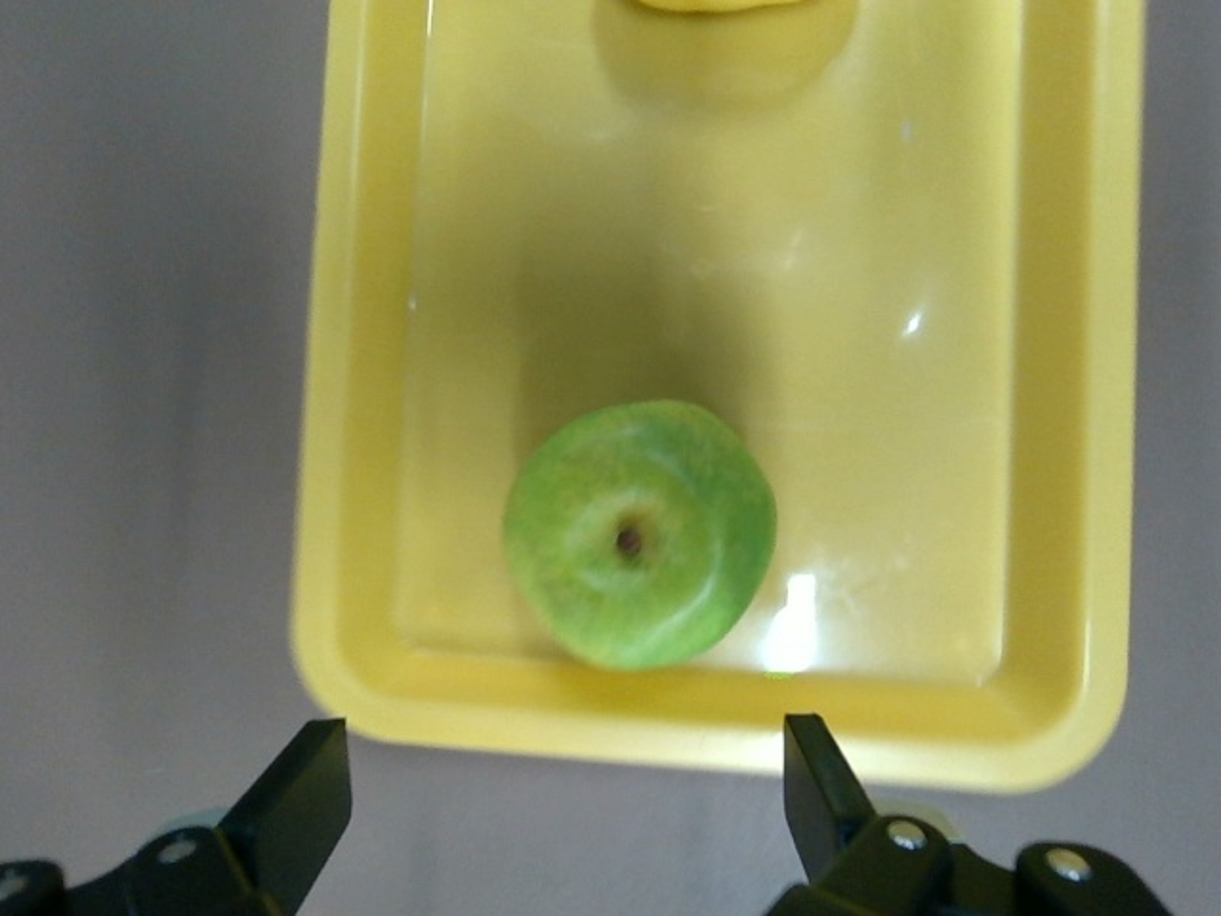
From the camera's view, does the tray near (836, 224) sit to the right or to the left of the green apple?

right

Would the green apple turn out too wide for fingers spreading to 4.6 centimetres?

yes

Up or down in the image: which way must the tray near (836, 224) move to reach the green apple?

down

